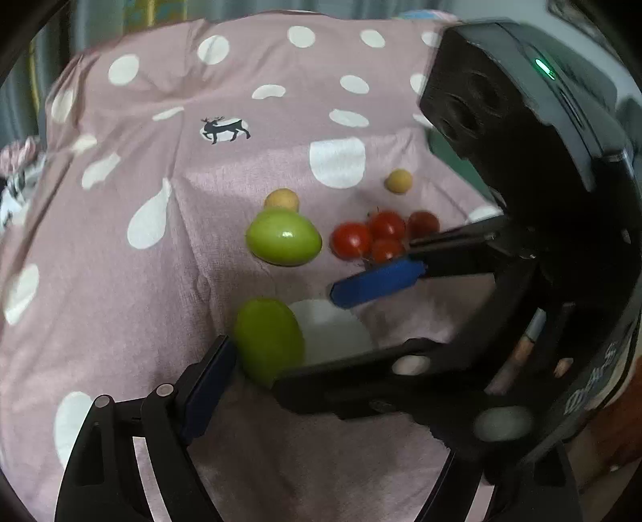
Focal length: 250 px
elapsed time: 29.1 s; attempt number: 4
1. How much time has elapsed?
29.1 s
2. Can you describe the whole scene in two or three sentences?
A pink cloth with white spots is spread out, with small red, green and tan fruit-like items lying on it. Black gripper parts reach in from the right and the bottom, one of them with a blue tip. A bluish-grey curtain-like fabric hangs in the background.
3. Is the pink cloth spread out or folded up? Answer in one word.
Spread
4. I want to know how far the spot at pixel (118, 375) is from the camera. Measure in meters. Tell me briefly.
Approximately 0.105 metres.
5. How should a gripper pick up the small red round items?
Gently, with a light squeeze
